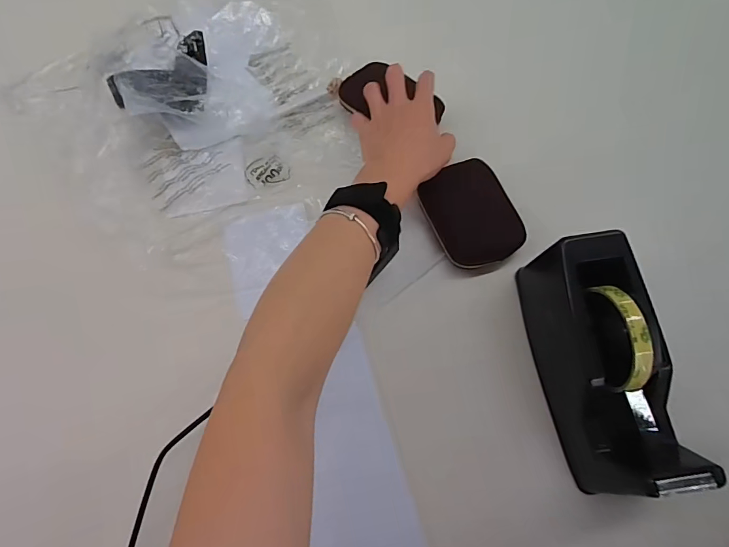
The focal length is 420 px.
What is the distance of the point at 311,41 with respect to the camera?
0.531m

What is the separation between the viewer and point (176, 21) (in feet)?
1.768

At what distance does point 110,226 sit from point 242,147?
161 mm

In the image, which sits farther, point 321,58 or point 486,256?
point 321,58

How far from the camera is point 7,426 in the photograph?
1.665 feet

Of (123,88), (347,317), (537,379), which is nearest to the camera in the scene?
(347,317)

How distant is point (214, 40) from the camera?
514 mm

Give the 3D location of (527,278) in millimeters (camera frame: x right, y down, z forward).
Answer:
(158, 5, 404)

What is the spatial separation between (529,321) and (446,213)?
0.133 m

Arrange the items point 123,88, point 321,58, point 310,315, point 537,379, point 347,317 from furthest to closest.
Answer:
point 321,58
point 123,88
point 537,379
point 347,317
point 310,315

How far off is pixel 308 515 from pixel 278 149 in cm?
37.9

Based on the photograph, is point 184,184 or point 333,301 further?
point 184,184

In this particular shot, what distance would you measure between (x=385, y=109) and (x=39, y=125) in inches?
16.50

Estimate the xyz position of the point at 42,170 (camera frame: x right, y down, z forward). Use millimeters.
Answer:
(-391, -125, 505)

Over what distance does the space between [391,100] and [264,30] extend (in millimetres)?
247

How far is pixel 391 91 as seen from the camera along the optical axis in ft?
1.347

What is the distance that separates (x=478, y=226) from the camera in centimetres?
41.4

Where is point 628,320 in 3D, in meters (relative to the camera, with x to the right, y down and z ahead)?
(0.189, 0.034, 0.297)

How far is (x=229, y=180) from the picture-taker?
0.458 meters

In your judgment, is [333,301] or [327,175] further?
[327,175]

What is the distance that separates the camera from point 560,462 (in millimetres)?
368

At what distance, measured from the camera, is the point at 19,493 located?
1.635 ft

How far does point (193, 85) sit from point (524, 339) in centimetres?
43.3
